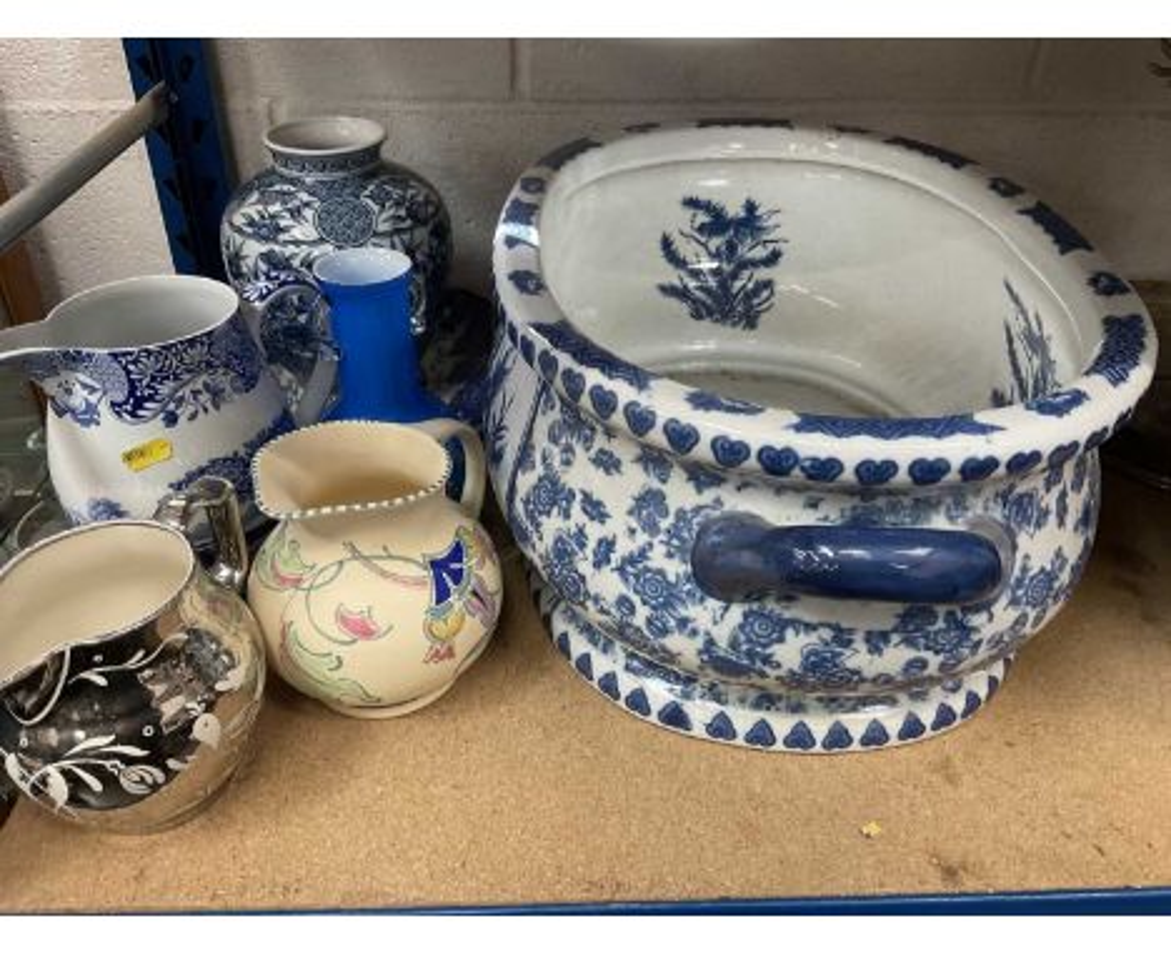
the blue and white vase at pixel x=331, y=218 width, estimated: 16.8 cm
the foot bath handle at pixel x=844, y=561 measured length: 16.2 cm
the cream jug with floral decoration at pixel x=374, y=564 span across: 14.5 cm
closer one (the foot bath handle at pixel x=844, y=561, the blue and white vase at pixel x=331, y=218): the foot bath handle
